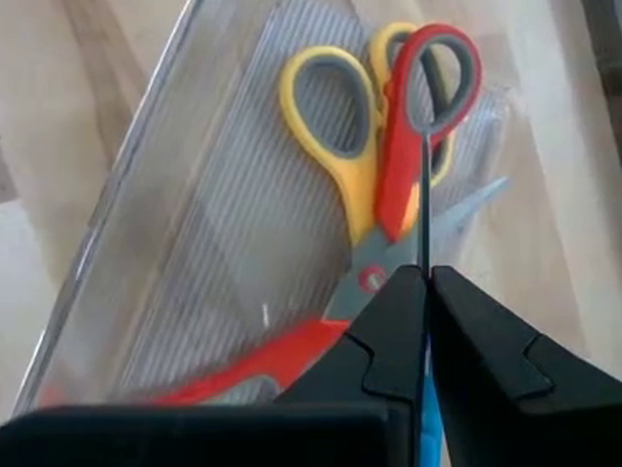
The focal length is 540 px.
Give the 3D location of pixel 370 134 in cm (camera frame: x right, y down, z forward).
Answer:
(2.5, -4.1, 22.0)

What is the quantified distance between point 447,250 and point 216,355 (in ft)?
0.366

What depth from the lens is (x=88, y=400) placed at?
0.691ft

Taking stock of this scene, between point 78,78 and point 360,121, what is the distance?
10.7cm

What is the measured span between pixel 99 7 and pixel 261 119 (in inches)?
2.77

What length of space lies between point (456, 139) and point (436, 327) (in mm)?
172

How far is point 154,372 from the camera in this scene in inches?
8.50

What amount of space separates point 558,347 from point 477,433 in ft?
0.058

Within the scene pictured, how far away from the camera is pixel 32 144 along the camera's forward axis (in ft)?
0.661

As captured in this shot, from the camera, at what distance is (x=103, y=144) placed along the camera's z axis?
20.7 cm

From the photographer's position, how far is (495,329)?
76 millimetres

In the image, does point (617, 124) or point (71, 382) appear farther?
point (617, 124)

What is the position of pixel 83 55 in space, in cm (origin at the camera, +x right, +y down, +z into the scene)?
(-8.2, -6.5, 20.4)

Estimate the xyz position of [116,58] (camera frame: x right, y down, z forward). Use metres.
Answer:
(-0.071, -0.065, 0.207)

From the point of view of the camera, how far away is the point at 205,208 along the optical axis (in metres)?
0.218

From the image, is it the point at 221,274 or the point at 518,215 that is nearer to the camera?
the point at 221,274

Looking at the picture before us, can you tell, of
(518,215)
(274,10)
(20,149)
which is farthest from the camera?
(518,215)

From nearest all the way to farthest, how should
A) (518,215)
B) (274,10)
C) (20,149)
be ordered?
(20,149)
(274,10)
(518,215)

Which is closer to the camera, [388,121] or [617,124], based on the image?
[388,121]

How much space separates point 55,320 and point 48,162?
5.6 centimetres

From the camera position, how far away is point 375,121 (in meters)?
0.221

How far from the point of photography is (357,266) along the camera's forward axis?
0.221m

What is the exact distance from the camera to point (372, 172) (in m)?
0.220
